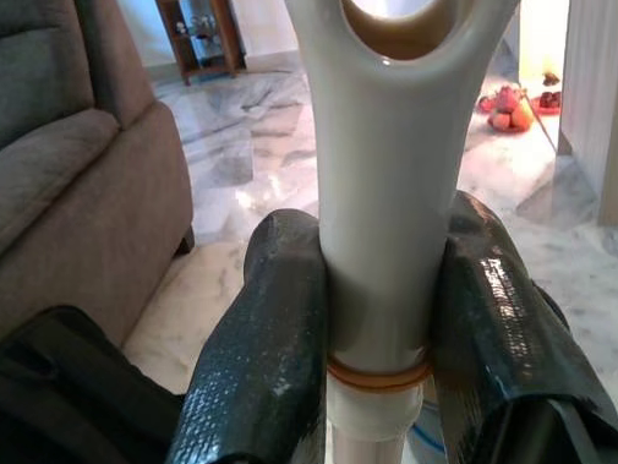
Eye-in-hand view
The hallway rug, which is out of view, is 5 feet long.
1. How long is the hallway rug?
The hallway rug is 5 feet long.
2. Is it more than 3 cm from the camera to the spot at column 393, row 220?
Yes
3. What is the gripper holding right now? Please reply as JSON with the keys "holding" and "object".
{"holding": true, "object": "white pole-like handle with an opening near the top and an orange-brown ring"}
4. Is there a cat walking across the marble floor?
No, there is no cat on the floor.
5. How far apart, point to point, are the spot at column 393, row 220 and the spot at column 378, row 437? Round it.
6 cm
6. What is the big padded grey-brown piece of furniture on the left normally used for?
It is normally used for sitting and relaxing on.
